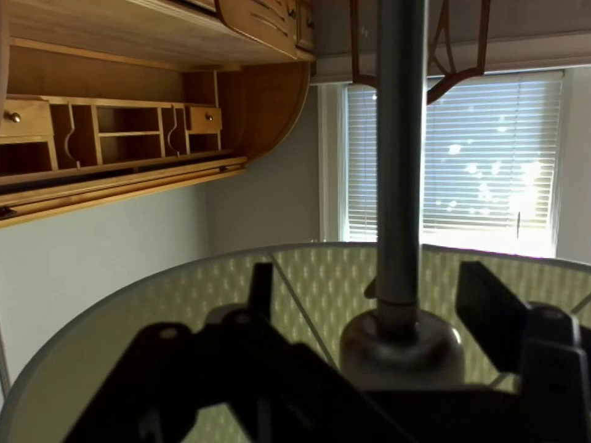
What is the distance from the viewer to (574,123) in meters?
1.28

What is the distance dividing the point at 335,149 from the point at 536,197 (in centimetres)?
66.2

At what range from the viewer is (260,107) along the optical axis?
1.69 metres

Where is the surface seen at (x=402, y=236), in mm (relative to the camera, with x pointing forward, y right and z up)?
(174, 41, -6)

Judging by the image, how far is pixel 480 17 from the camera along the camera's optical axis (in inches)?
50.80

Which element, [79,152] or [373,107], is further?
[373,107]

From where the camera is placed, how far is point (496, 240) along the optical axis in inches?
58.12

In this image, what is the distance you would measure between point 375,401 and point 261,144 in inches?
65.39

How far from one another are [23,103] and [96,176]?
279 millimetres

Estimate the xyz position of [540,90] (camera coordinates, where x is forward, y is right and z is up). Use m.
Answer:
(1.332, 0.711, 0.381)

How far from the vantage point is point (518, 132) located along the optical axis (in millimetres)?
1379

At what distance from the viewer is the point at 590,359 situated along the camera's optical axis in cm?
11.4

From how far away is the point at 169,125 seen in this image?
1431 millimetres

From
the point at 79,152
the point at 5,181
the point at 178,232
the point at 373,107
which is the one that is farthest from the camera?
the point at 178,232

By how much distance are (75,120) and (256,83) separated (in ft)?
2.35

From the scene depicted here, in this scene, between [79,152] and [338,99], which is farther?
[338,99]

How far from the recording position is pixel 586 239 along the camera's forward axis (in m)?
1.33
